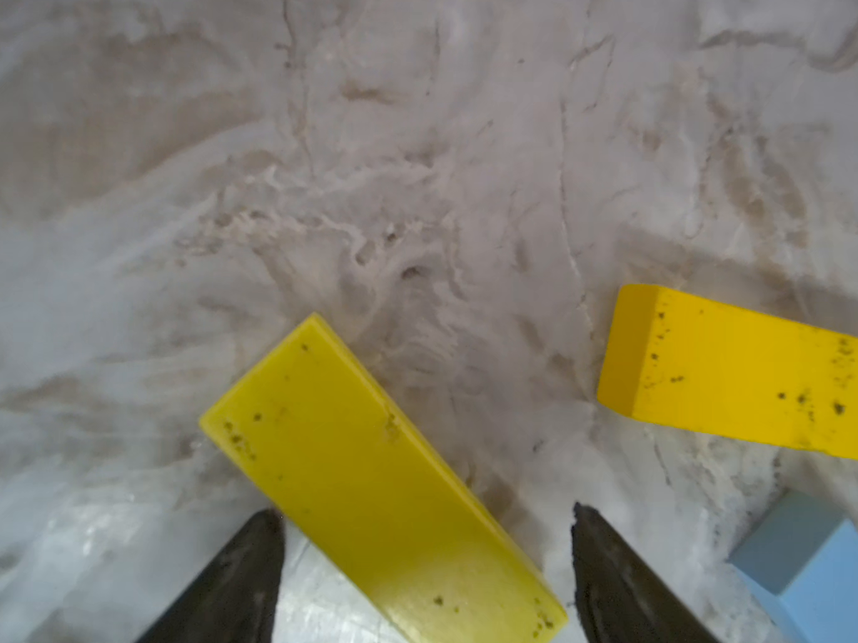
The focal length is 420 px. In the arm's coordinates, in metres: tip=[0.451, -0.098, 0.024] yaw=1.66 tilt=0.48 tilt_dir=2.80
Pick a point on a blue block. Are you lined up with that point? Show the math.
Blue block: at (820, 571)
Spot straight below the gripper: (426, 530)
Offset right in the picture: about 0.109 m
Offset up in the picture: about -0.021 m
Picture right, in the arm's axes = (cos(yaw), sin(yaw)) = (cos(1.66), sin(1.66)) = (-0.089, 0.996)
Picture up, in the arm's axes = (-sin(yaw), cos(yaw)) = (-0.996, -0.089)
Move = offset right * picture right + offset up * picture up = 0.109 * (-0.089, 0.996) + (-0.021) * (-0.996, -0.089) = (0.011, 0.110) m
New position = tip + move = (0.451, -0.098) + (0.011, 0.110) = (0.462, 0.012) m
Length of the move = sqrt(0.011^2 + 0.110^2) = 0.111 m
Lined up (within 0.02 m)? 0.111 >= 0.02, so no
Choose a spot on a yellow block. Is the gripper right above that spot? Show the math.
Yellow block: at (379, 487)
Spot straight below the gripper: (426, 530)
Offset right in the picture: about -0.010 m
Offset up in the picture: about 0.011 m
Picture right, in the arm's axes = (cos(yaw), sin(yaw)) = (cos(1.66), sin(1.66)) = (-0.089, 0.996)
Picture up, in the arm's axes = (-sin(yaw), cos(yaw)) = (-0.996, -0.089)
Move = offset right * picture right + offset up * picture up = -0.010 * (-0.089, 0.996) + 0.011 * (-0.996, -0.089) = (-0.010, -0.011) m
New position = tip + move = (0.451, -0.098) + (-0.010, -0.011) = (0.441, -0.109) m
Length of the move = sqrt((-0.010)^2 + (-0.011)^2) = 0.015 m
Lined up (within 0.02 m)? 0.015 < 0.02, so yes
